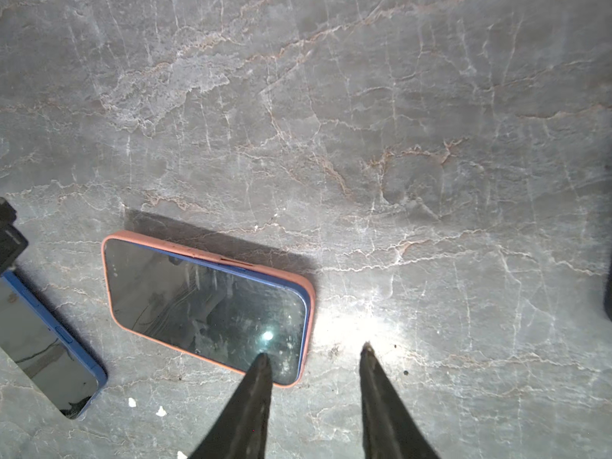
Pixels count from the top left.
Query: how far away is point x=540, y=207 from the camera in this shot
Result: 124 millimeters
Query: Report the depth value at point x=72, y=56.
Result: 176 millimeters
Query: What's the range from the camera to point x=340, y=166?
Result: 146 millimeters
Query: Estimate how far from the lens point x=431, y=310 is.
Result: 150 millimeters
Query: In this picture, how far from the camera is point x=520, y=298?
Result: 136 millimeters
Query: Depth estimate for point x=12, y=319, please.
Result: 237 millimeters
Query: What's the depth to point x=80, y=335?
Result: 234 millimeters
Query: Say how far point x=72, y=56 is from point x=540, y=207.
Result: 296 millimeters
